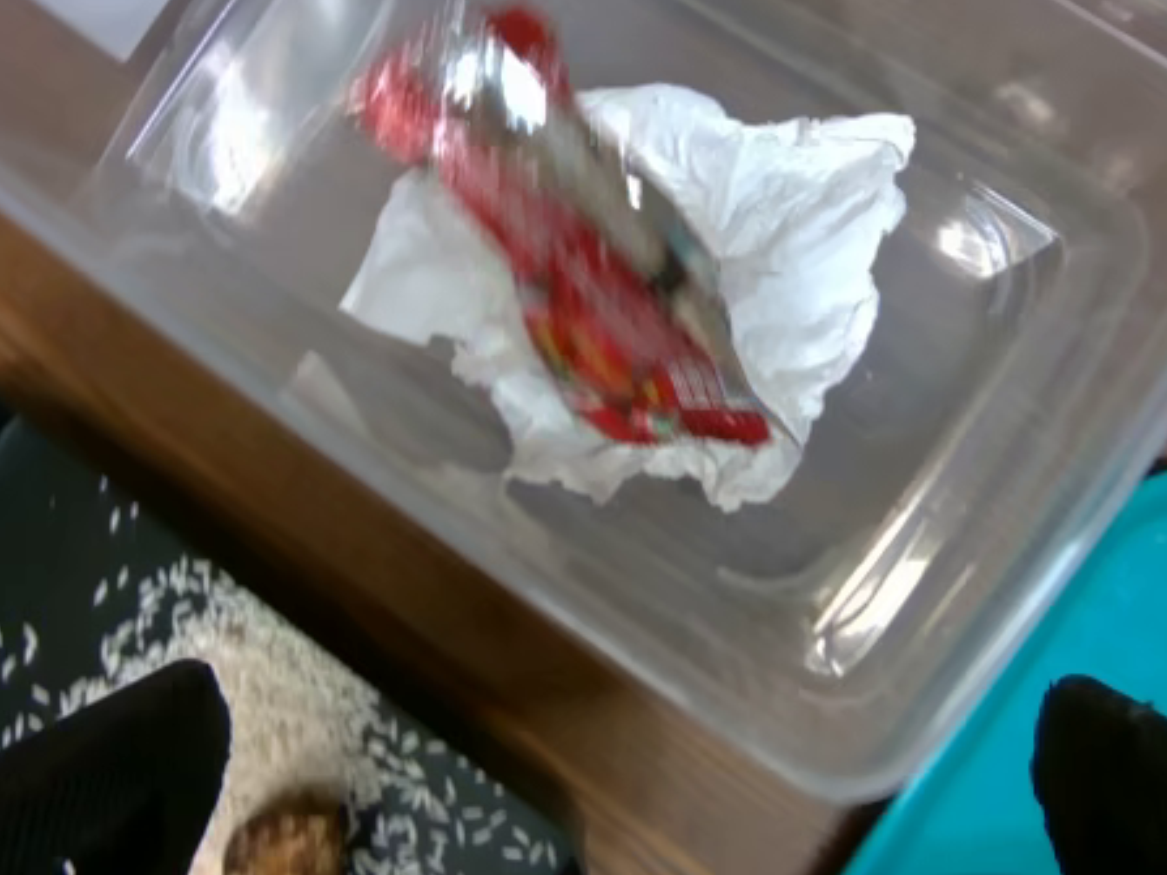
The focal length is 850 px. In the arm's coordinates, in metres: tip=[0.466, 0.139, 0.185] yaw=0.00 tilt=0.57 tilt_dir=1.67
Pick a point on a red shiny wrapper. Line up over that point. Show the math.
Red shiny wrapper: at (640, 382)
Going straight down, the gripper lands at: (665, 578)
Error right in the image ≈ -0.006 m
Error up in the image ≈ 0.055 m
Image right, in the arm's axes = (cos(yaw), sin(yaw)) = (cos(0.00), sin(0.00)) = (1.000, 0.000)
Image up, in the arm's axes = (-sin(yaw), cos(yaw)) = (0.000, 1.000)
Move = error right * image right + error up * image up = -0.006 * (1.000, 0.000) + 0.055 * (0.000, 1.000) = (-0.006, 0.055) m
New position = tip + move = (0.466, 0.139) + (-0.006, 0.055) = (0.460, 0.194) m
Length of the move = sqrt((-0.006)^2 + 0.055^2) = 0.055 m
Lined up before the move (within 0.02 m)? 0.055 >= 0.02, so no
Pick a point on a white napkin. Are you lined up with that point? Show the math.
White napkin: at (784, 194)
Going straight down, the gripper lands at: (665, 578)
Error right in the image ≈ 0.036 m
Error up in the image ≈ 0.119 m
Image right, in the arm's axes = (cos(yaw), sin(yaw)) = (cos(0.00), sin(0.00)) = (1.000, 0.000)
Image up, in the arm's axes = (-sin(yaw), cos(yaw)) = (0.000, 1.000)
Move = error right * image right + error up * image up = 0.036 * (1.000, 0.000) + 0.119 * (0.000, 1.000) = (0.036, 0.119) m
New position = tip + move = (0.466, 0.139) + (0.036, 0.119) = (0.502, 0.258) m
Length of the move = sqrt(0.036^2 + 0.119^2) = 0.124 m
Lined up (within 0.02 m)? 0.124 >= 0.02, so no
